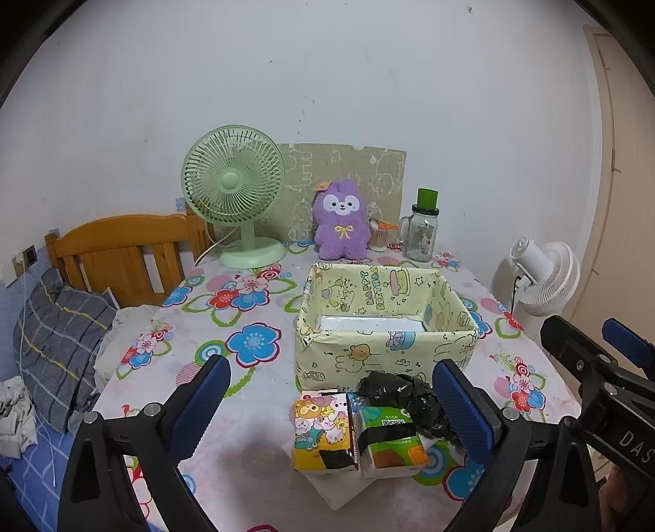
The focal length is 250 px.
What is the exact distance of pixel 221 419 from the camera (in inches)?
9.38

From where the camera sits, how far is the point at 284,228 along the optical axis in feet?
2.361

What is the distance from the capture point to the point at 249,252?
0.596 m

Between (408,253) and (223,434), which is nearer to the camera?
(223,434)

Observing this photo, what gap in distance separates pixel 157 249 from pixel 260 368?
64.4 cm

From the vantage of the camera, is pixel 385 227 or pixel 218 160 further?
pixel 385 227

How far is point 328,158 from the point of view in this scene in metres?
0.628

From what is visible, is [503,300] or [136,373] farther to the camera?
[503,300]

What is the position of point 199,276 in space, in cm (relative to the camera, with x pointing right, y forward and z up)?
(-30.2, 52.7, 2.2)

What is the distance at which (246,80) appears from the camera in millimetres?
489

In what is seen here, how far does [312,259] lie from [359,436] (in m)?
0.470

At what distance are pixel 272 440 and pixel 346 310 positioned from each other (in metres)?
0.224

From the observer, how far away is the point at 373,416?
21.3 cm

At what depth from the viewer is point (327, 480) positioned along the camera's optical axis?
174 millimetres

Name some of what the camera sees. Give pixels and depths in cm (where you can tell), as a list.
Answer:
- white cloth [340,489]: 16.8 cm
- green tissue pack [389,440]: 18.5 cm
- yellow tissue pack [321,434]: 18.9 cm
- table [254,413]: 25.1 cm
- purple plush toy [342,227]: 59.6 cm
- glass jar [422,233]

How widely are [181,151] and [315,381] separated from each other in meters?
0.719

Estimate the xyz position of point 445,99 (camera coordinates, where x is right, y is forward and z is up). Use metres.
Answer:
(0.340, 0.534, 0.551)

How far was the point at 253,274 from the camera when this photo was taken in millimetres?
542
